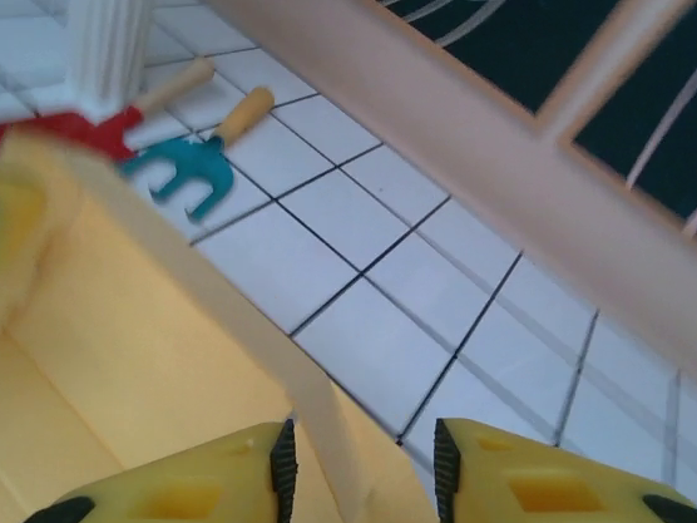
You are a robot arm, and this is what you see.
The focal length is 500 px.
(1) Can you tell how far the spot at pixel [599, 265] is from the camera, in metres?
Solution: 0.537
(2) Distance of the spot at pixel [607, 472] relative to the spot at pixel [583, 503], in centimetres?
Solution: 0.6
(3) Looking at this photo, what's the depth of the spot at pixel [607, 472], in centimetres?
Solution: 6.7
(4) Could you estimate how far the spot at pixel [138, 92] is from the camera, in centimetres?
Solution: 43.3
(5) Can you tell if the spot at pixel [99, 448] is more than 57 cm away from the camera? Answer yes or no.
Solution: No.
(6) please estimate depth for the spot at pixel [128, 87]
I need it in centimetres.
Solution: 41.9
